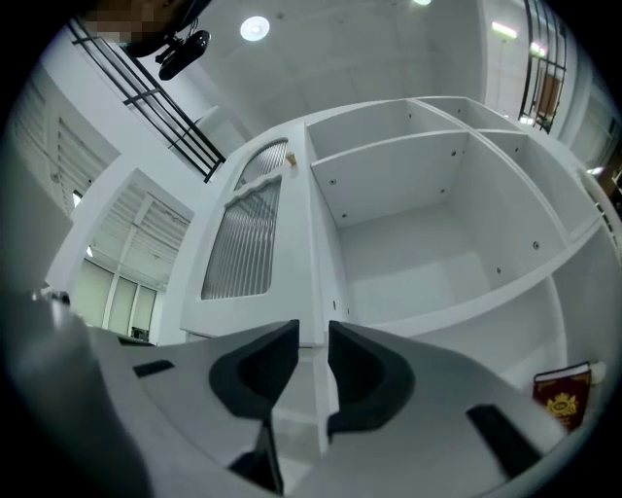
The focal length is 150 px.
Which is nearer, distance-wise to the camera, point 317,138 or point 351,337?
point 351,337

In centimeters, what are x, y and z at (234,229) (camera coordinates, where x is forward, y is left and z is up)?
(28.5, 16.3, 3.9)

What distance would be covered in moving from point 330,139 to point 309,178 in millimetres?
387

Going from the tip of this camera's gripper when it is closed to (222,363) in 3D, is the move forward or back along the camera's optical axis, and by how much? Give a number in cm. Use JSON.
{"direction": "back", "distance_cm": 6.3}

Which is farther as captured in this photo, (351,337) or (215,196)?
(215,196)

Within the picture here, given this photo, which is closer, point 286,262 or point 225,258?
point 286,262

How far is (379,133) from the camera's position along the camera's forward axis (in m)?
0.467

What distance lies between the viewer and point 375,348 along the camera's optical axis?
0.067 meters

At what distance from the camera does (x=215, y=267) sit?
0.255 m

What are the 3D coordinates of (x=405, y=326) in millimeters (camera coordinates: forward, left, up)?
(129, -99, -84)

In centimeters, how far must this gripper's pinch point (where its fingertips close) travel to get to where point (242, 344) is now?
5.5

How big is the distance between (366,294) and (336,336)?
11.86 inches

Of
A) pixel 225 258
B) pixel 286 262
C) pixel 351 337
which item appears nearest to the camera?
pixel 351 337

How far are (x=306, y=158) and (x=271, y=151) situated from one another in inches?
8.31

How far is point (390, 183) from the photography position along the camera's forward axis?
0.337 meters

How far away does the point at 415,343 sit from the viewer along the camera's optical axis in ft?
0.209

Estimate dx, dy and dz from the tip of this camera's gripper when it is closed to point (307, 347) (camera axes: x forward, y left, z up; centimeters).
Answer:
(3.7, -0.1, -5.8)

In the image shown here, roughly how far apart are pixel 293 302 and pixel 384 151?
13.26 inches

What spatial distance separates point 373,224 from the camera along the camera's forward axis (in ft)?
1.478

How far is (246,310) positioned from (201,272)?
0.173 meters

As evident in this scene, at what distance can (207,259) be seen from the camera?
0.892 ft

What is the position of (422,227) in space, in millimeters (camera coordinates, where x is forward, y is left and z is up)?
(382, -332, 62)

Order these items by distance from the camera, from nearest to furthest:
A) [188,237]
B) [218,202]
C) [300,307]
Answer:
1. [300,307]
2. [218,202]
3. [188,237]

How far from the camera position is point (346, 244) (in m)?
0.454

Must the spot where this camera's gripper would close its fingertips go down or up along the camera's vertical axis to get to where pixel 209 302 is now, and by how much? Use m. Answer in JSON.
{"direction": "down", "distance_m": 0.038}

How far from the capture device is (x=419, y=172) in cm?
30.2

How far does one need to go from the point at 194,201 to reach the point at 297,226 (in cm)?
181.9
